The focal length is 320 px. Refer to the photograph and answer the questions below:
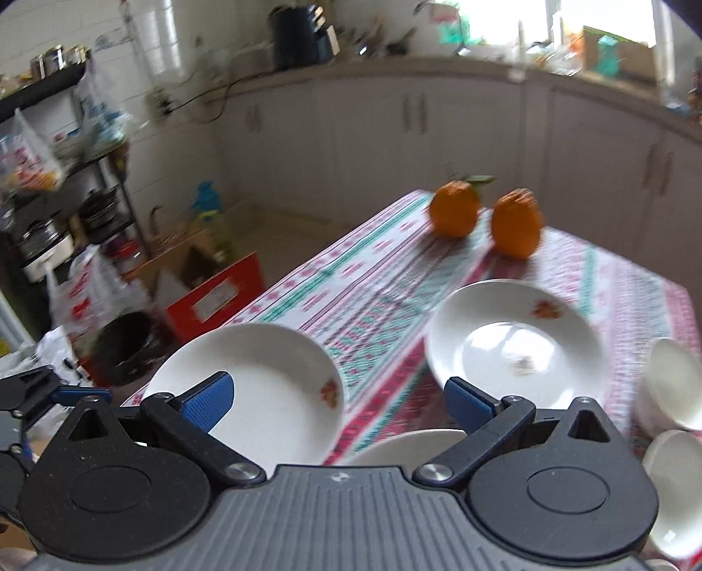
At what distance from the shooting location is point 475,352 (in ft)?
0.98

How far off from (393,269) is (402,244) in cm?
6.3

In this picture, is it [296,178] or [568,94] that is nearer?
[568,94]

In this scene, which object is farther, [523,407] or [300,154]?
[300,154]

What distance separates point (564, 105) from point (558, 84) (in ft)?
0.23

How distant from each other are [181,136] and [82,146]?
0.68 metres

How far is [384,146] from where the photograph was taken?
44.32 inches

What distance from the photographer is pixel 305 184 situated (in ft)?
4.85

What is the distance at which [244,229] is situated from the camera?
176.9 centimetres

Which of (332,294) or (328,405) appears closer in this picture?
(328,405)

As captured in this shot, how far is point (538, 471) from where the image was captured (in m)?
0.05

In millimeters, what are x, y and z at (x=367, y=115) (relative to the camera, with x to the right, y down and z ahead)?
(103, -693, 1077)

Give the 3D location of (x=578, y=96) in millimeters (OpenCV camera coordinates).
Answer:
(679, -582, 599)

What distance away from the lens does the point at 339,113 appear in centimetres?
113.9

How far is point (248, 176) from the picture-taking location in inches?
66.14

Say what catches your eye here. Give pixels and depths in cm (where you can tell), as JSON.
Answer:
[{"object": "red box", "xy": [215, 298], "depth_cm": 85.3}, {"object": "metal shelf rack", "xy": [45, 89]}]

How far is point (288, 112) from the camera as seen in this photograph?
1.26 metres

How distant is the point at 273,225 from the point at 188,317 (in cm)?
107.9
